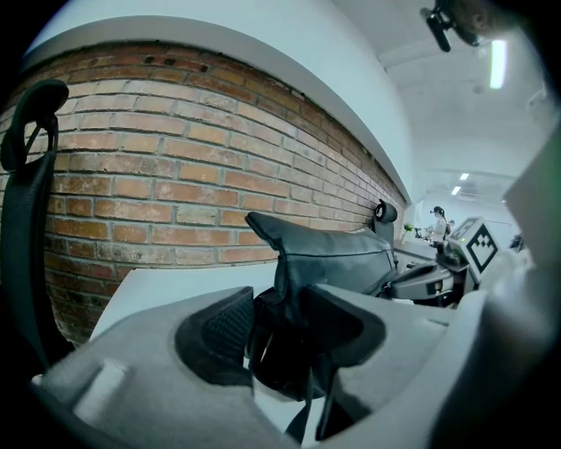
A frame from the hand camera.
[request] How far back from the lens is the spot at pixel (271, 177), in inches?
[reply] The camera is 17.2 in from the spot at pixel (271, 177).
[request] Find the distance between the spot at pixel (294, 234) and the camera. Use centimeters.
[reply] Close to 11.5 cm.
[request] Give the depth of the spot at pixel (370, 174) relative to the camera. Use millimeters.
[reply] That's 848 mm.
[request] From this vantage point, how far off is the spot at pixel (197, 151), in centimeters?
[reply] About 30.3 cm from the camera.
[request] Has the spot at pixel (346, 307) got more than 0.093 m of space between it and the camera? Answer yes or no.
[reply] no
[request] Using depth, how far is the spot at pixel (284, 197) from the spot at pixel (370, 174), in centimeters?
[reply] Approximately 79.4 cm.
